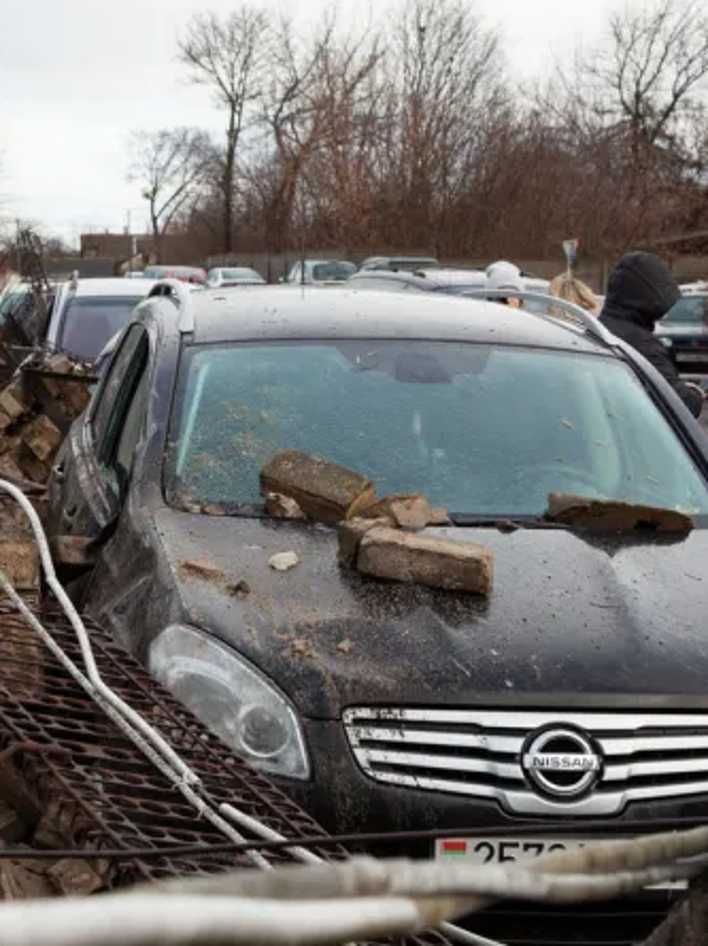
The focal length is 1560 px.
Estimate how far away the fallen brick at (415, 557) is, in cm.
395.1
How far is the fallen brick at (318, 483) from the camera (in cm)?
443.8
